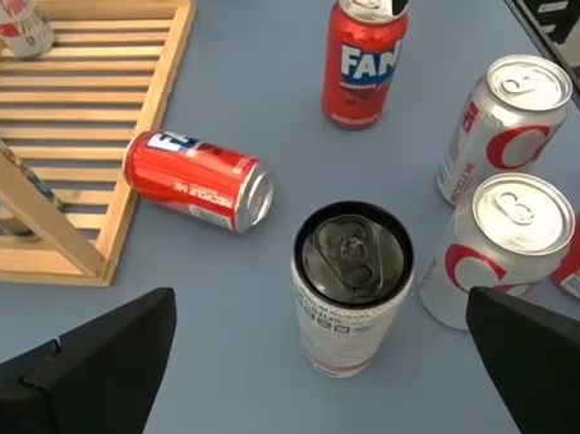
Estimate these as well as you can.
(1) The distance from the gripper fingertips to the black-topped can at (x=350, y=292) is what?
1) 18.2 cm
2) 5.3 cm
3) 8.0 cm
4) 12.0 cm
Solution: 3
